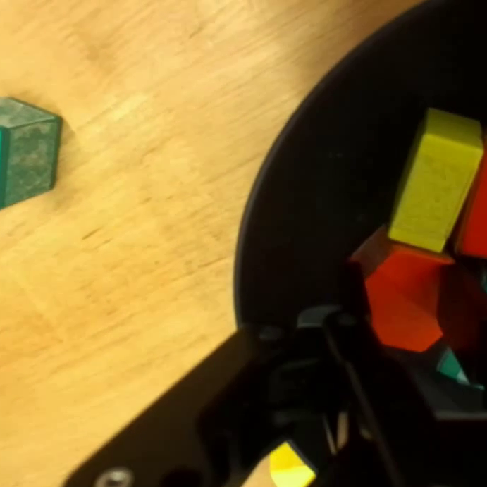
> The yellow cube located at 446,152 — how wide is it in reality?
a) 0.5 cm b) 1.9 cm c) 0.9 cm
b
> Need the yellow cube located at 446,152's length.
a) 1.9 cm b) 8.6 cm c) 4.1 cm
c
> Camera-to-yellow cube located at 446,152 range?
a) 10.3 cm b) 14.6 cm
b
